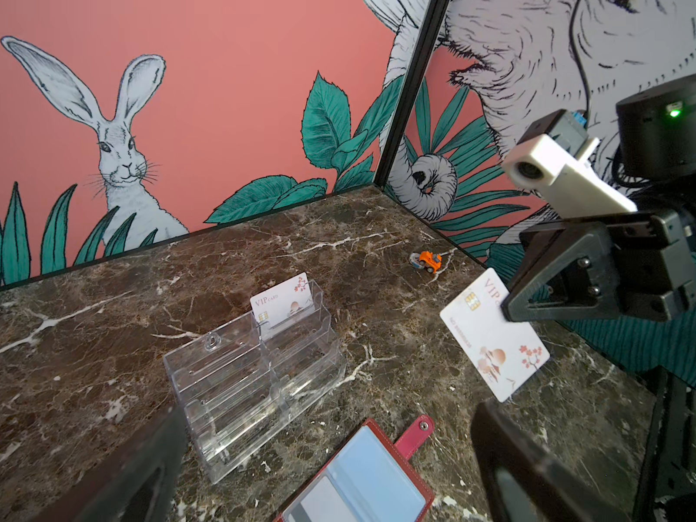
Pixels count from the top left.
If you measured from the camera, how much farther would the small orange toy car at column 428, row 262 be than the spot at column 259, row 454, in meters? Format: JSON

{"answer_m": 0.300}

quick q: the spot at column 512, row 255 under 0.36 meters from the cam? Format: JSON

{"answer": false}

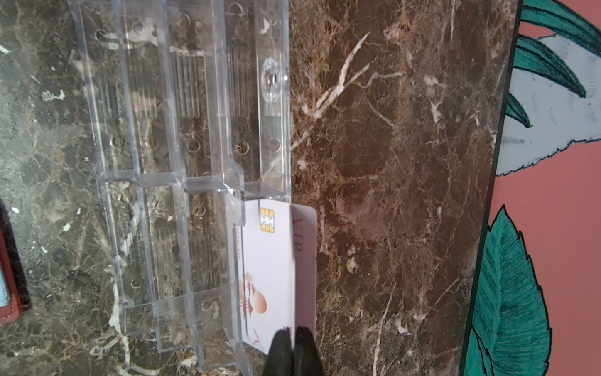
If you measured from the camera, how much farther would the spot at column 548, row 192 be than the gold chip at column 267, row 220, in meters? Format: JSON

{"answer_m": 0.170}

quick q: the spot at column 356, row 370 under 0.4 meters from the cam? Format: JSON

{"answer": true}

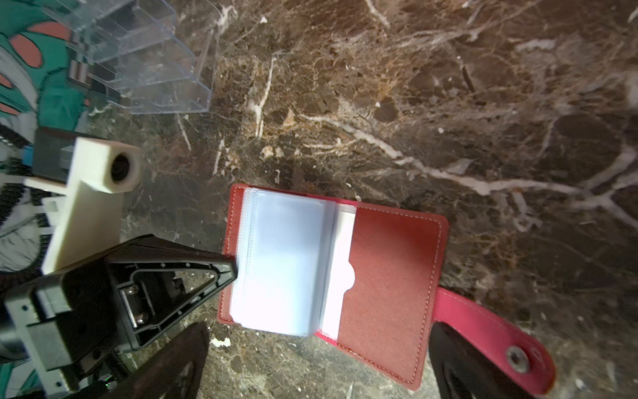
If you measured from the camera, how much farther would the spot at column 254, row 117 be than the spot at column 508, row 88, in meters? Format: JSON

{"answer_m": 0.096}

quick q: the red card holder at column 390, row 276 under 0.09 meters from the cam? Format: JSON

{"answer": false}

